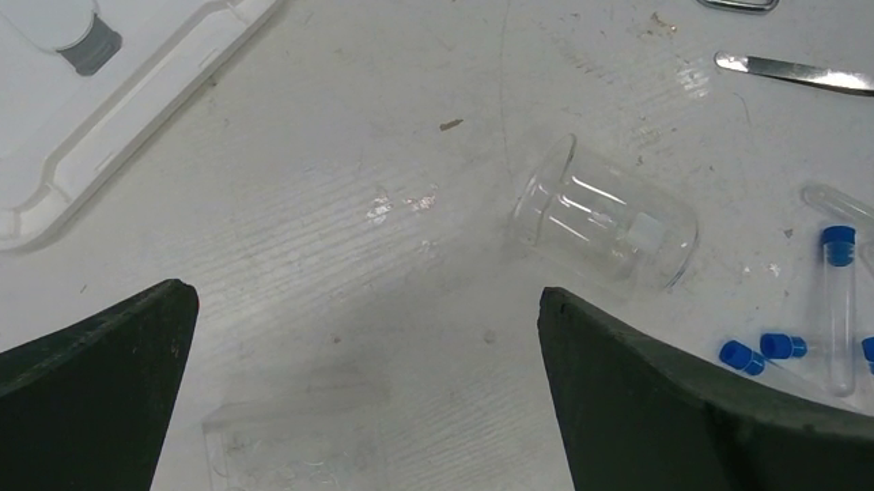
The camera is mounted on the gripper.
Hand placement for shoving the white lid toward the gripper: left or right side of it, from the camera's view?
left
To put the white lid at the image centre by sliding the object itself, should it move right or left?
right
